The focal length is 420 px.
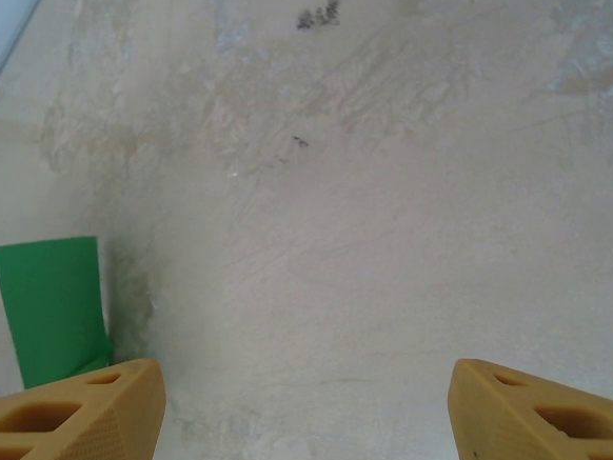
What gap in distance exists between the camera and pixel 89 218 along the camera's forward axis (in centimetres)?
38.6

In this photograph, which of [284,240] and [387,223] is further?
[284,240]

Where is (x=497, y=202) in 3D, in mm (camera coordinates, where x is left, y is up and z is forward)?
(-87, 12, 188)

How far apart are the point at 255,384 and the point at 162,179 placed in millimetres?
170

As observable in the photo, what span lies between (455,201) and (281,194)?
4.16 inches

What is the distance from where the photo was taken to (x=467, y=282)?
0.644 feet

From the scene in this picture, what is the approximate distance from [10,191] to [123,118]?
24.3 centimetres

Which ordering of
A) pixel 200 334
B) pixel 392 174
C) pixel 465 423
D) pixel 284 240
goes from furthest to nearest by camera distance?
pixel 200 334, pixel 284 240, pixel 392 174, pixel 465 423

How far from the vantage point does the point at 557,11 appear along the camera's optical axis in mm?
175

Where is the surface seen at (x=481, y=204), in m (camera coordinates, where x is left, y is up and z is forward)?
(-0.081, 0.012, 0.192)

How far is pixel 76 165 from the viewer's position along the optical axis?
39.9cm

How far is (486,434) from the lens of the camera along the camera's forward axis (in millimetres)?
77

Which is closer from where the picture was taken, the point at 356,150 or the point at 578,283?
the point at 578,283

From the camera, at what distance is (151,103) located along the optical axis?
33.2 centimetres

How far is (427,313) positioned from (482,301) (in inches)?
1.09

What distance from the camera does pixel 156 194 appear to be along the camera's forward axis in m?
0.329

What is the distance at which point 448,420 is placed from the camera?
20.1 centimetres

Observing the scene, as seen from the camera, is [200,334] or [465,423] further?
[200,334]

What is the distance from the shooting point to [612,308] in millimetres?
165

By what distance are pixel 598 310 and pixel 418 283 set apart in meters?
0.075

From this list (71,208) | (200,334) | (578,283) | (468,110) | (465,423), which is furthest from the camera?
(71,208)

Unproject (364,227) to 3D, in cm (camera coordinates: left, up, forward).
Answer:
(-3.2, 0.1, 22.6)

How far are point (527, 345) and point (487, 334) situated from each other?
17 millimetres
